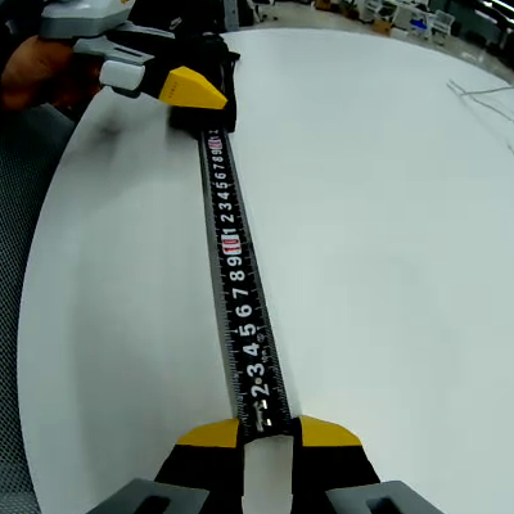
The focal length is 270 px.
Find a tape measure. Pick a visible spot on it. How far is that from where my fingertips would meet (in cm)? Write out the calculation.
Where the fingertips would meet: pixel (276, 408), depth: about 12.5 cm
Tape measure: pixel (247, 341), depth: about 11.9 cm
Ahead = object depth - fingertip depth = 11.9 - 12.5 = -0.6 cm
Right of the fingertips: about -1.3 cm
Down from the fingertips: about -3.6 cm
Total distance = sqrt(ahead^2 + right^2 + down^2) = sqrt((-0.6)^2 + (-1.3)^2 + (-3.6)^2) = 3.9 cm
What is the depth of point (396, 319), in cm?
14.2
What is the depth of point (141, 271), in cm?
15.8
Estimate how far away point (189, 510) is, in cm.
4.5
